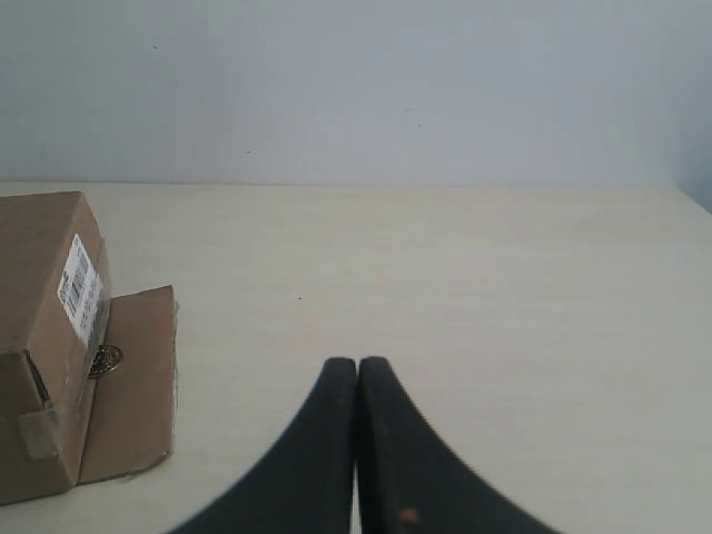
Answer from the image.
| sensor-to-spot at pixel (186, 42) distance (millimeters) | 607 |
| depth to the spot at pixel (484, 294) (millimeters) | 503 |
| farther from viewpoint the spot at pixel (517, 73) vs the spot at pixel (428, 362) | spot at pixel (517, 73) |
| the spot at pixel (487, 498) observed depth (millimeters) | 68 |
